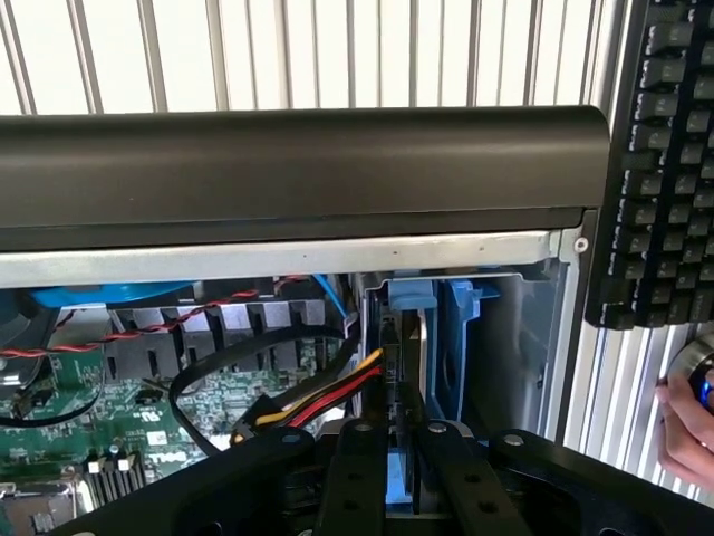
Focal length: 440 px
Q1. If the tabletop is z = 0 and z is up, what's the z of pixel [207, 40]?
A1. 0 mm

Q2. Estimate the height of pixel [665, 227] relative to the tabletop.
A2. 40 mm

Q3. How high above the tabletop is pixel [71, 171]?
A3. 173 mm

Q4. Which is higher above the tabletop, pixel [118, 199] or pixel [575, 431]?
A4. pixel [118, 199]

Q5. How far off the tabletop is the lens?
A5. 305 mm

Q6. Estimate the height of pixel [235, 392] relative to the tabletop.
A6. 22 mm

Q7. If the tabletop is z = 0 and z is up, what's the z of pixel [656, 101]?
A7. 38 mm

